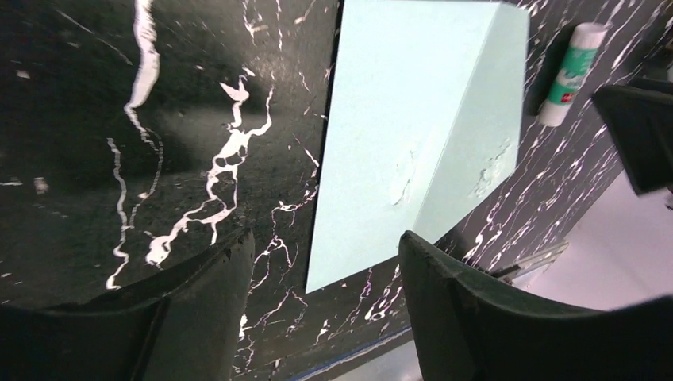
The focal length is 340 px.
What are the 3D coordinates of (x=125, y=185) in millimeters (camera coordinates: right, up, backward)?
(-91, 4, -151)

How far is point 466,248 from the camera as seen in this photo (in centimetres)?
43.1

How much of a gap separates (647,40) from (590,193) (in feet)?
1.07

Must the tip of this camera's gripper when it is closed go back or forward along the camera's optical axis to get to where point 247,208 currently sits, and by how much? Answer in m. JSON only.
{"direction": "forward", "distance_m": 0.047}

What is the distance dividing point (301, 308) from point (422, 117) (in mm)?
190

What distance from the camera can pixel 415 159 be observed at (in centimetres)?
25.0

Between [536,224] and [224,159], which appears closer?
[224,159]

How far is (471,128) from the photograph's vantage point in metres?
0.25

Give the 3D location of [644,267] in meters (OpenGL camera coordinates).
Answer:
(0.581, -0.136, -0.628)

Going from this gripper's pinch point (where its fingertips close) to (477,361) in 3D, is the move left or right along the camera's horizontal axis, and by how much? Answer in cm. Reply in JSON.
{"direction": "right", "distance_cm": 3.4}

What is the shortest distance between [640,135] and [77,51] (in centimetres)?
31.3

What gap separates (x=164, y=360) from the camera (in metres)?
0.07

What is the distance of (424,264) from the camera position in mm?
110

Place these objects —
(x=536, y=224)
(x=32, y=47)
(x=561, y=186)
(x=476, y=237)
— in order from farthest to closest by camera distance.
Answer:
1. (x=536, y=224)
2. (x=561, y=186)
3. (x=476, y=237)
4. (x=32, y=47)

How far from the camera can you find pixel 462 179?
0.28 metres

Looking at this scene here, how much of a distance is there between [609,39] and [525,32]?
0.476 feet

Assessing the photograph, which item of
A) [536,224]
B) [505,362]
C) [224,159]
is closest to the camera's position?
[505,362]

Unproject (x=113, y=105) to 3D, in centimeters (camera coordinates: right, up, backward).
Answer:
(-8.2, 3.4, -12.9)

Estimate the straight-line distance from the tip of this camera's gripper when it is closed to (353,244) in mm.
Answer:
131

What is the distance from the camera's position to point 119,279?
0.18 meters

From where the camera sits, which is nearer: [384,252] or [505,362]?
[505,362]

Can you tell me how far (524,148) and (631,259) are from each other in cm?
51.1

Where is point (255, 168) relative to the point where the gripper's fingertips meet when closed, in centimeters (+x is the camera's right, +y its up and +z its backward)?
(-3.8, 3.1, -3.3)

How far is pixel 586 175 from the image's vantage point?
0.51m

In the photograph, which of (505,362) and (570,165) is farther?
(570,165)

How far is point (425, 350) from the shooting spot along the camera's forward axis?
11.0 centimetres

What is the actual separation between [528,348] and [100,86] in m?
0.15
